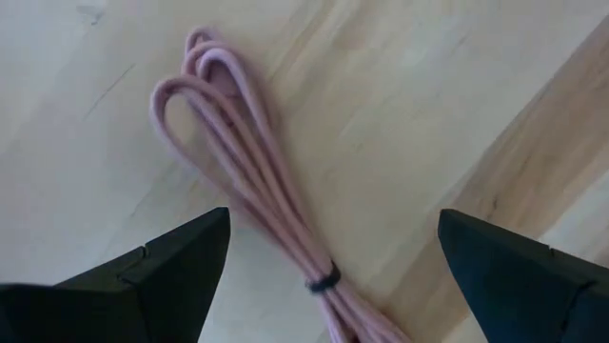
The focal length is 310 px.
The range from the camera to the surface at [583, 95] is 11.8 centimetres.
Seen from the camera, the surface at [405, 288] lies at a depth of 12.7 centimetres.
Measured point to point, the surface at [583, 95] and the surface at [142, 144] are 16.9 centimetres apart.
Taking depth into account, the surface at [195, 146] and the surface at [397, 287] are 9.8 centimetres apart.
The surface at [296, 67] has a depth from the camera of 11.0 centimetres.
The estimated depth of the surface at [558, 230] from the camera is 12.7 centimetres.
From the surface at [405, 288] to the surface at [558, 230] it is 6.8 centimetres.
